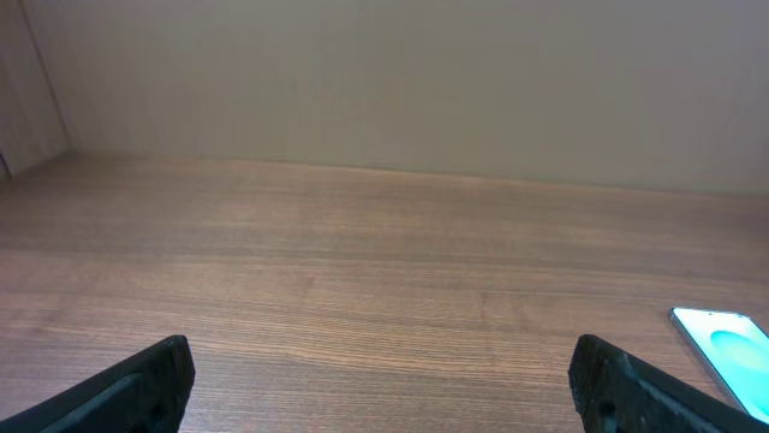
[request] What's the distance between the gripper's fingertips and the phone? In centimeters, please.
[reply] 39
